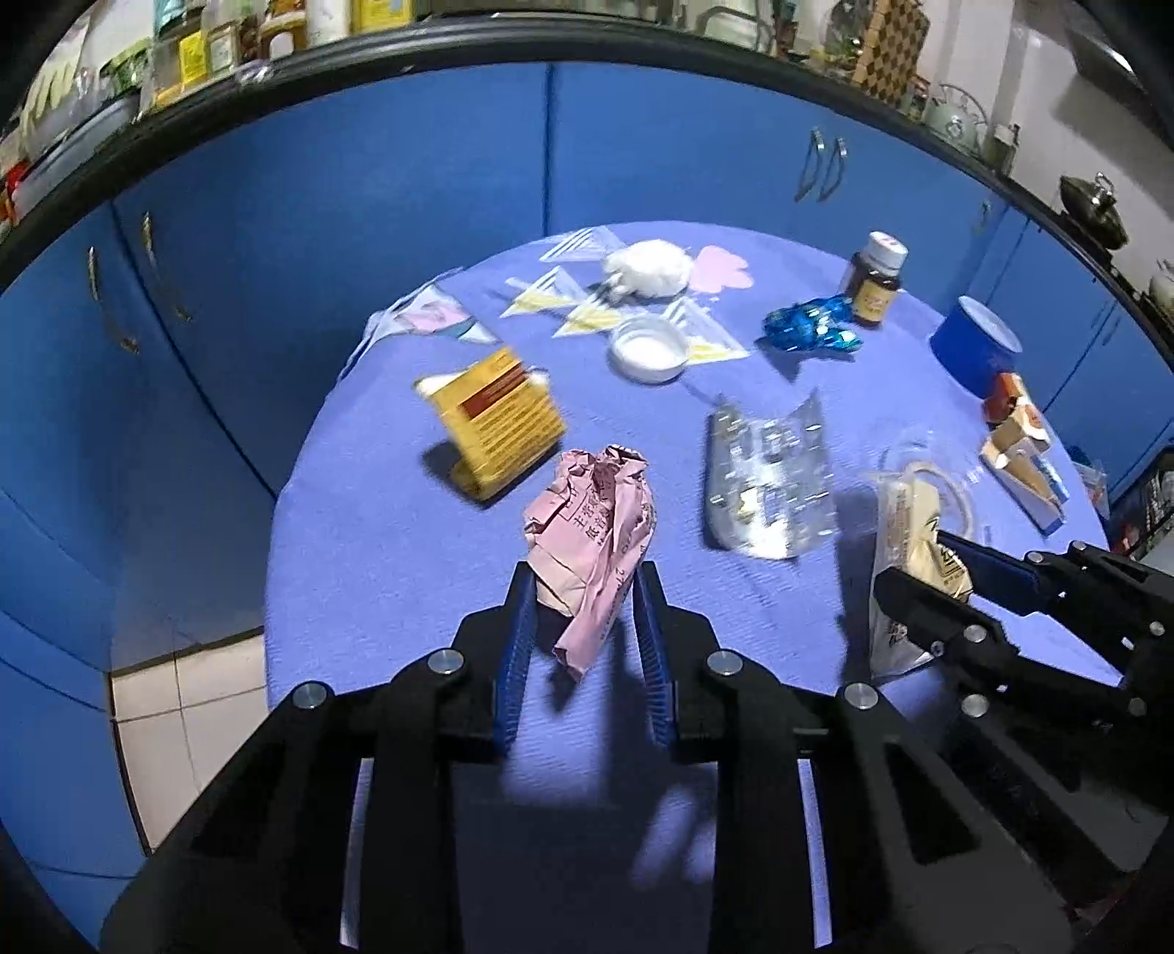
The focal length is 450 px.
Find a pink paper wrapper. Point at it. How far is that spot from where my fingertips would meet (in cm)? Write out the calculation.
Where the fingertips would meet: pixel (583, 590), depth ≈ 13.1 cm
Pink paper wrapper: pixel (588, 528), depth ≈ 11.5 cm
Forward = object depth - fingertip depth = 11.5 - 13.1 = -1.6 cm
Right of the fingertips ≈ 0.1 cm
Down from the fingertips ≈ -2.1 cm
Total distance = sqrt(forward^2 + right^2 + down^2) = sqrt((-1.6)^2 + 0.1^2 + (-2.1)^2) = 2.6 cm
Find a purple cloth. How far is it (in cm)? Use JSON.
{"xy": [585, 846], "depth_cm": 10.2}
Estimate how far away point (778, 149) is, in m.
0.391
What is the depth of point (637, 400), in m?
0.211
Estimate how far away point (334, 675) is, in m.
0.126
